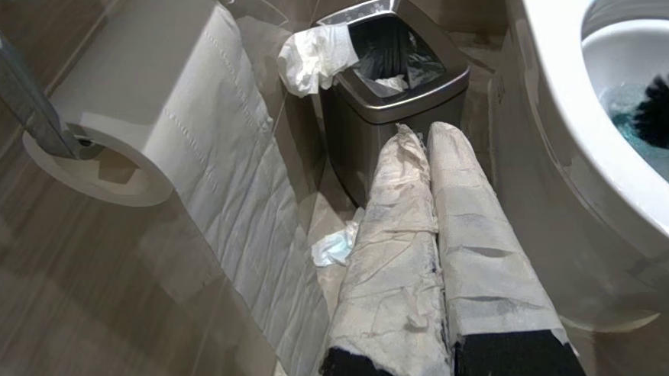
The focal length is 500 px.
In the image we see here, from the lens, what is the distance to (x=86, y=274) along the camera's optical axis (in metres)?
0.327

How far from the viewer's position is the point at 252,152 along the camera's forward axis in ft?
1.027

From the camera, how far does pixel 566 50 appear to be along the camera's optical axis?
0.501m

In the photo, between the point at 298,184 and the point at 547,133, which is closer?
the point at 547,133

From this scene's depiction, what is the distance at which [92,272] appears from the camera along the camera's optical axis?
0.332m

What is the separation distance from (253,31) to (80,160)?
360mm

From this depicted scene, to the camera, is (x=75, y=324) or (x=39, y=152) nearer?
(x=39, y=152)

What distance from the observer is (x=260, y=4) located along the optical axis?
1.855 ft

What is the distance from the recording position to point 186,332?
0.470 metres

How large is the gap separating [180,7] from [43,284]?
0.174m

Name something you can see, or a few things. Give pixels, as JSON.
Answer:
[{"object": "steel bin", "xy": [389, 88]}, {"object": "cleaner", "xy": [643, 136]}]

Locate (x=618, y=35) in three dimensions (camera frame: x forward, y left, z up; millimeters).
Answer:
(614, -371, 200)

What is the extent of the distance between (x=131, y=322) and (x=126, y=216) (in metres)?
0.084

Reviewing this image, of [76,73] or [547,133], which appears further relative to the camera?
[547,133]

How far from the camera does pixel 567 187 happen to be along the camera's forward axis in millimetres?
463

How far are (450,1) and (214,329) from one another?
89.9cm

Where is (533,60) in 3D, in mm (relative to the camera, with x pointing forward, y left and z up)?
(510, -211, 136)

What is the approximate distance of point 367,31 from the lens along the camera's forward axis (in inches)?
30.03
